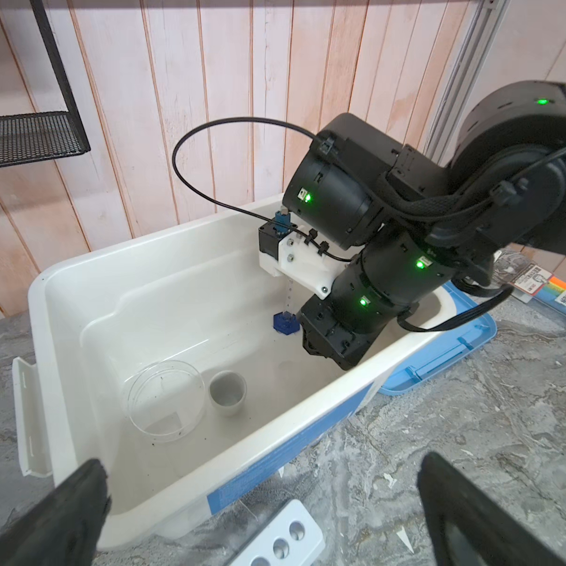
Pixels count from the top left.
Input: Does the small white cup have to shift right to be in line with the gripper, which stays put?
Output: Yes.
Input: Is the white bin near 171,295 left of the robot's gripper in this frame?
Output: Yes.
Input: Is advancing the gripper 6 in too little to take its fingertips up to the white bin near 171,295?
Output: Yes.
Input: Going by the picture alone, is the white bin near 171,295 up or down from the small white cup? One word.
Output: up
